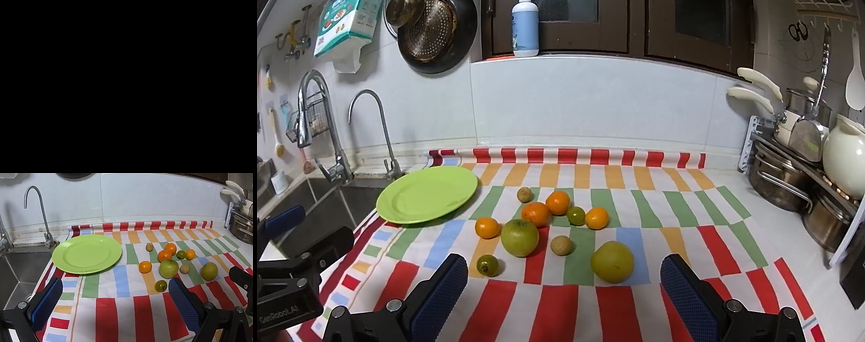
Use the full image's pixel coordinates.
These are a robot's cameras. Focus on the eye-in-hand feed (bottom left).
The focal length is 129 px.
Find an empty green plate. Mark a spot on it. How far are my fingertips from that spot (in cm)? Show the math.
Where the fingertips would meet: at (115, 275), depth: about 13.1 cm
Empty green plate: at (87, 254), depth: about 40.0 cm
Ahead = object depth - fingertip depth = 40.0 - 13.1 = 26.9 cm
Right of the fingertips: about -9.0 cm
Down from the fingertips: about 0.6 cm
Distance = sqrt(ahead^2 + right^2 + down^2) = sqrt(26.9^2 + (-9.0)^2 + 0.6^2) = 28.4 cm
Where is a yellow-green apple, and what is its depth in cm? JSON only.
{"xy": [209, 271], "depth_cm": 25.7}
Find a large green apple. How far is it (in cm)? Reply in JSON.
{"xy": [169, 268], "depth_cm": 28.2}
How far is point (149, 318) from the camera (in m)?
0.212
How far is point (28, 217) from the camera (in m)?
0.518
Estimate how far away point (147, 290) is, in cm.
27.3
